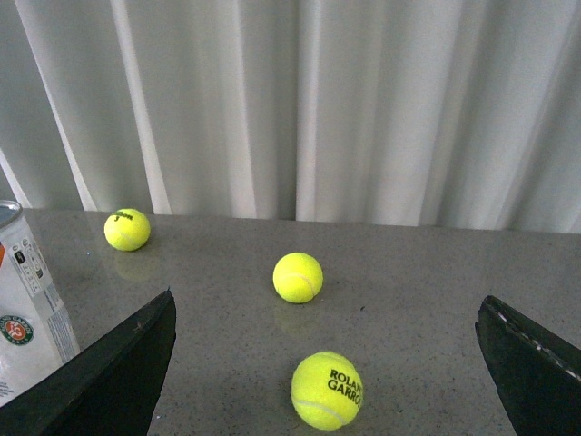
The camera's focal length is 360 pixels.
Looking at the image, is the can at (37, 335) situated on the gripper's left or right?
Left
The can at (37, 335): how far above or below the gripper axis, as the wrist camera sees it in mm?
153 mm down
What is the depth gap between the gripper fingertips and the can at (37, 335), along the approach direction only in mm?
126 mm
